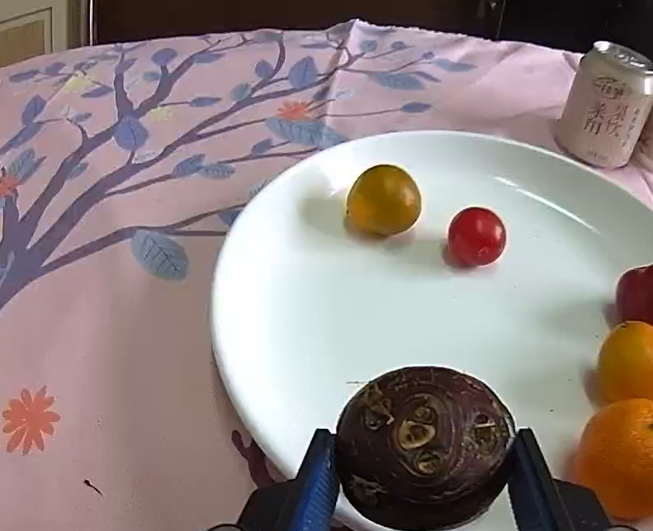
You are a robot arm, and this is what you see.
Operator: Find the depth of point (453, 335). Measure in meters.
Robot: roughly 0.225 meters
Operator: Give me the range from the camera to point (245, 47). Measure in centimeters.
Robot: roughly 45.9 centimeters
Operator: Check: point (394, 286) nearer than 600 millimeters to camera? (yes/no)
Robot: yes
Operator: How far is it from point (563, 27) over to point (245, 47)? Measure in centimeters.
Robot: roughly 79.7 centimeters
